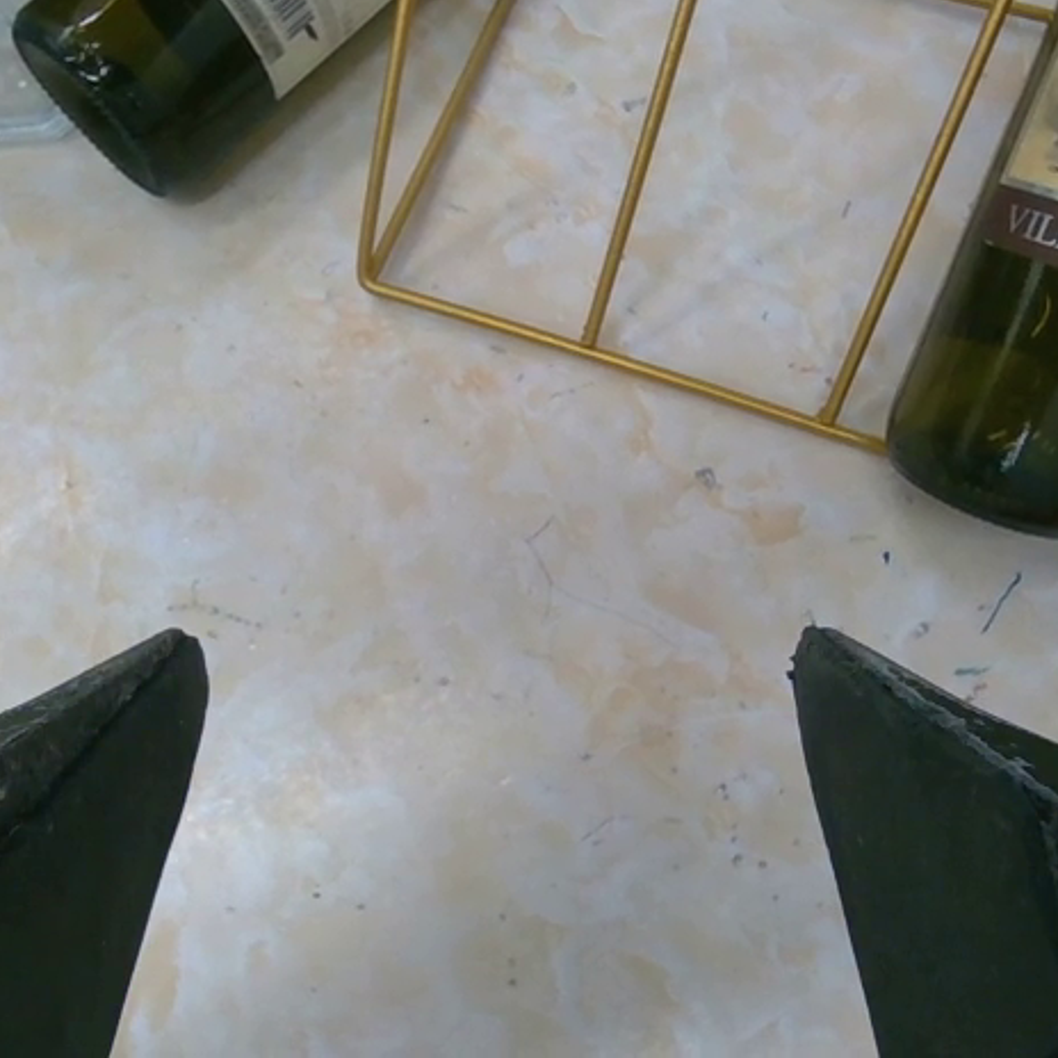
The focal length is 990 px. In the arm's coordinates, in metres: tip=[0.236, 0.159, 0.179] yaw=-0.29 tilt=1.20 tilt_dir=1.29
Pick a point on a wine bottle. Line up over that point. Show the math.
Wine bottle: pixel (165, 49)
Spot straight below the gripper: (510, 760)
Error right in the picture ≈ -0.117 m
Error up in the picture ≈ 0.223 m
Picture right, in the arm's axes = (cos(yaw), sin(yaw)) = (cos(-0.29), sin(-0.29)) = (0.958, -0.286)
Picture up, in the arm's axes = (-sin(yaw), cos(yaw)) = (0.286, 0.958)
Move = error right * picture right + error up * picture up = -0.117 * (0.958, -0.286) + 0.223 * (0.286, 0.958) = (-0.048, 0.247) m
Target = tip + move = (0.236, 0.159) + (-0.048, 0.247) = (0.188, 0.406) m
Distance to move = sqrt((-0.048)^2 + 0.247^2) = 0.252 m
Lined up already (within 0.02 m)? 0.252 >= 0.02, so no
